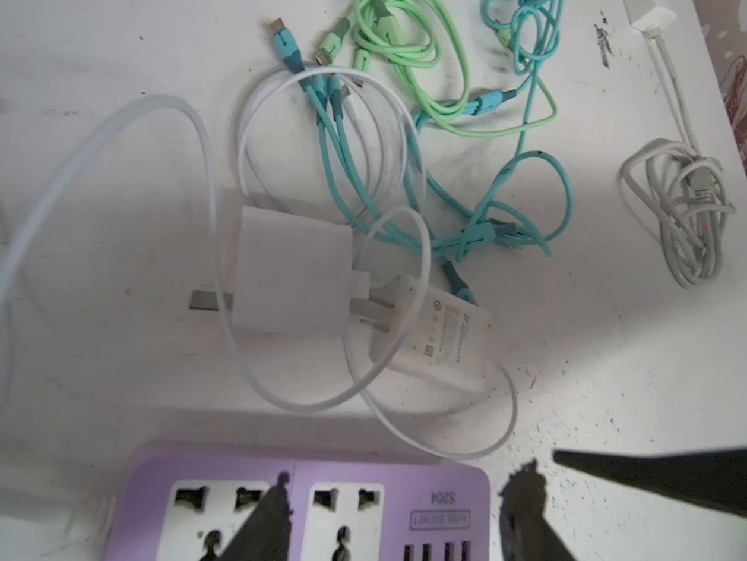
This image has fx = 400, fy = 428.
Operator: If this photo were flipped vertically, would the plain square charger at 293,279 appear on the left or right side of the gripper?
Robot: Left.
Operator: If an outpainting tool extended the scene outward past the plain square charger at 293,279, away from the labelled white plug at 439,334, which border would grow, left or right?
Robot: Left.
